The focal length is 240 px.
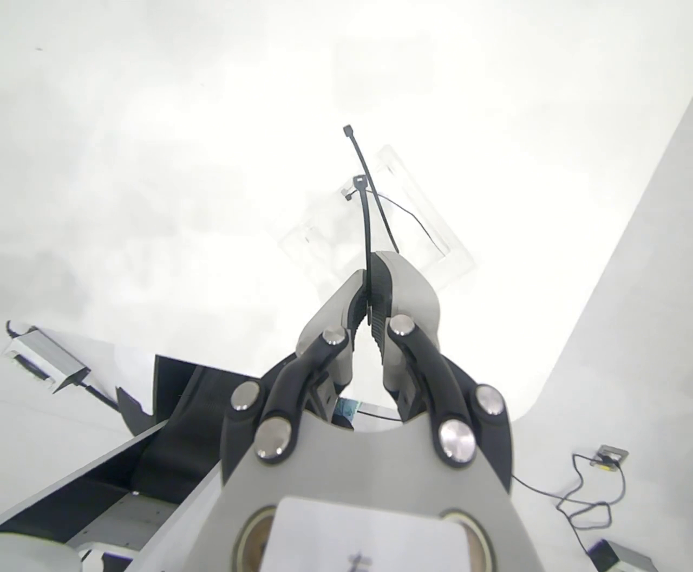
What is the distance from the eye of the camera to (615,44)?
15.6 centimetres

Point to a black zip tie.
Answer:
(367, 244)

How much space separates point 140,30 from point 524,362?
1.297ft

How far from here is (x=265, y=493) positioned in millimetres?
52

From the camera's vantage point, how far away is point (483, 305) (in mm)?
207

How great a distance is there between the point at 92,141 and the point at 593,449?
67.20 inches

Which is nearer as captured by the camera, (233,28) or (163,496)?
(233,28)

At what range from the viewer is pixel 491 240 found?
0.633ft

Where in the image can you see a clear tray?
(433, 238)

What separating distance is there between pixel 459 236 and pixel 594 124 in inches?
4.55

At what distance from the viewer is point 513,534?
0.158 feet

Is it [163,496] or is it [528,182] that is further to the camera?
[163,496]

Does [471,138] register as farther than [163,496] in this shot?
No

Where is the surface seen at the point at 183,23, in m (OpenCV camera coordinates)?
(-0.125, -0.166, 0.164)

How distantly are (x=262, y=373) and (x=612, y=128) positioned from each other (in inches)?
13.58

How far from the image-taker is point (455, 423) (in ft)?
0.195

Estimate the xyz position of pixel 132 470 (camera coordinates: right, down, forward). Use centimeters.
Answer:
(-52.8, 45.6, 54.0)

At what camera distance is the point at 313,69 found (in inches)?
6.62

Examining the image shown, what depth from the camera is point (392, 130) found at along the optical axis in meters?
0.176
